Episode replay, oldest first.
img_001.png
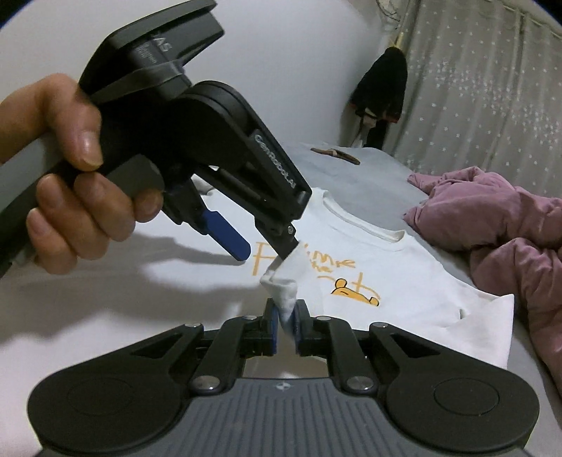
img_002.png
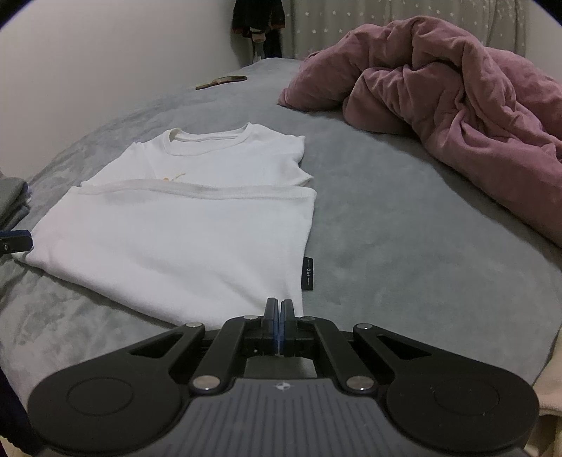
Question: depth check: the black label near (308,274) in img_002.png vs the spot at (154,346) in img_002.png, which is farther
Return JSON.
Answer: {"value": "black label near (308,274) in img_002.png"}

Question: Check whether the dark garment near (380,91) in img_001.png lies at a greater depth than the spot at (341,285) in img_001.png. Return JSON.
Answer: {"value": true}

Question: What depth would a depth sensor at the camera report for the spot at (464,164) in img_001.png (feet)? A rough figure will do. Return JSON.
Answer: {"value_ft": 6}

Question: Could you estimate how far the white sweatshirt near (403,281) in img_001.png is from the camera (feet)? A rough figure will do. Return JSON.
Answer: {"value_ft": 1}

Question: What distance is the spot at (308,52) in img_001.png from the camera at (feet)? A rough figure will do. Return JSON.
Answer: {"value_ft": 5}

